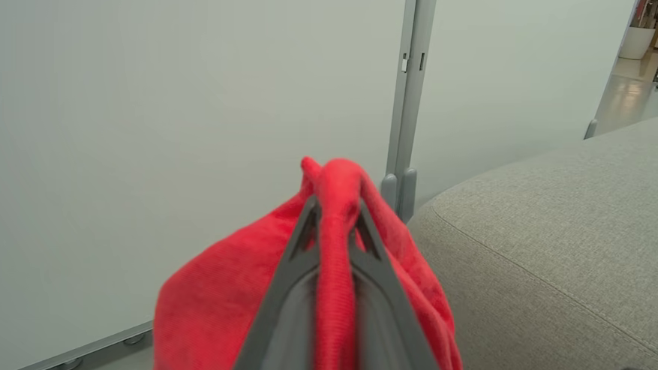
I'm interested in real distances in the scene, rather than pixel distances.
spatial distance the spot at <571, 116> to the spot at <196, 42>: 124.3 centimetres
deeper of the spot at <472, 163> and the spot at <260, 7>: the spot at <472, 163>
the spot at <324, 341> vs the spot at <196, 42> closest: the spot at <324, 341>
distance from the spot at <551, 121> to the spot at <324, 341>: 133.8 centimetres
